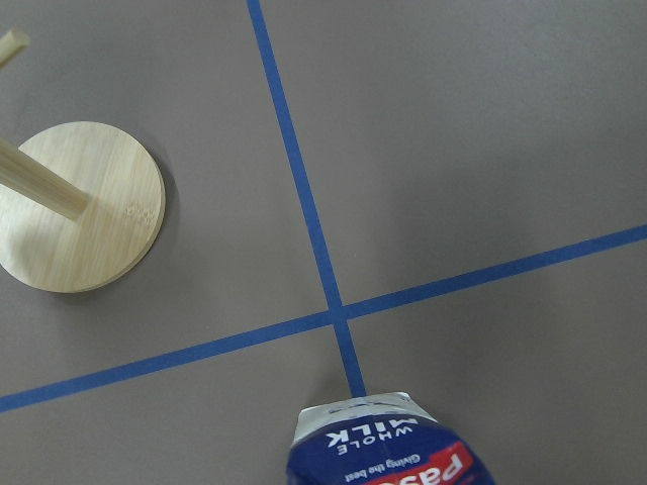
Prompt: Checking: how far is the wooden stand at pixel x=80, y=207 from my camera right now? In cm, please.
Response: 33.1

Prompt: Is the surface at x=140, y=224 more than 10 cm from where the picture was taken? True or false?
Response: True

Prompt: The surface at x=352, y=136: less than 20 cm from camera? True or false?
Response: False

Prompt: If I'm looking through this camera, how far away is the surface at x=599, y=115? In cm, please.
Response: 35.7

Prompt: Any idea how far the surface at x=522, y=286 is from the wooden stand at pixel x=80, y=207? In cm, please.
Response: 31.5

